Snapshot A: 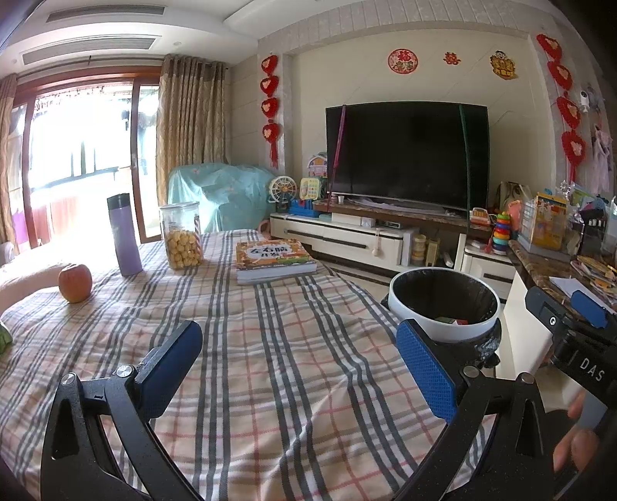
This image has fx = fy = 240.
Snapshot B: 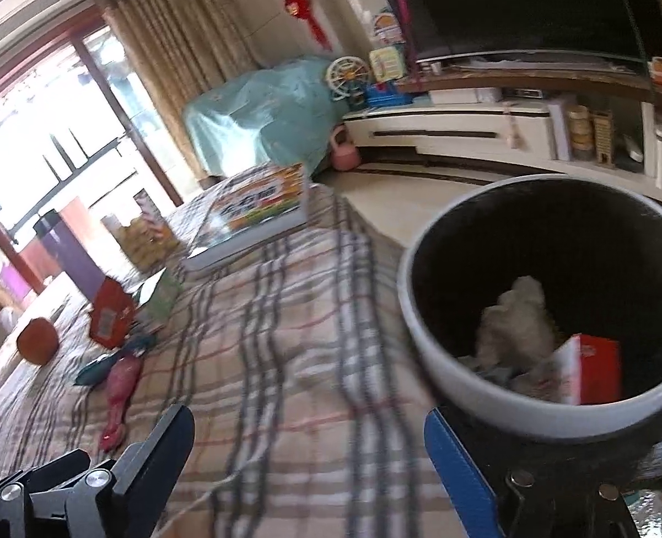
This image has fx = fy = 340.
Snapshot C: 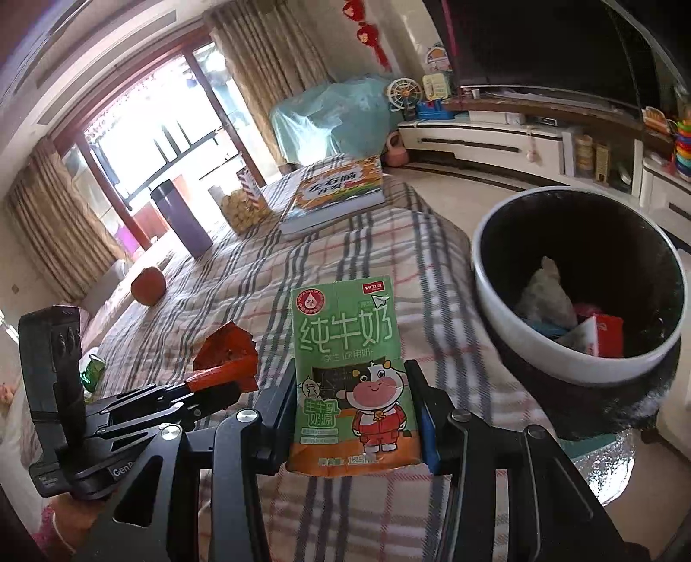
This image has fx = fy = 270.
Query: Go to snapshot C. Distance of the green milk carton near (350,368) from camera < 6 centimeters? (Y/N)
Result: N.
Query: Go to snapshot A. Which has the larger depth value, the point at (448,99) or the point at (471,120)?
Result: point at (448,99)
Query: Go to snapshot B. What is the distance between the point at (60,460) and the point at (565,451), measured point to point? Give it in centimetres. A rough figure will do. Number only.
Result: 32
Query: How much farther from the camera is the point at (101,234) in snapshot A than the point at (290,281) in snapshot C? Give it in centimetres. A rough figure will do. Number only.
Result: 243
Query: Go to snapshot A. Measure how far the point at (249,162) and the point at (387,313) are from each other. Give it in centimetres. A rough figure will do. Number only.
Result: 265
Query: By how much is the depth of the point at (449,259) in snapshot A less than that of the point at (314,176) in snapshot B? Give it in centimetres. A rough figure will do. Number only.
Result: 66
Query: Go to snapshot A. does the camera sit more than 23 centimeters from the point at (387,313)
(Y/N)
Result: Y.
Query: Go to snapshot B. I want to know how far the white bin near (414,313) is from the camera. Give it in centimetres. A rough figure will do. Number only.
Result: 17
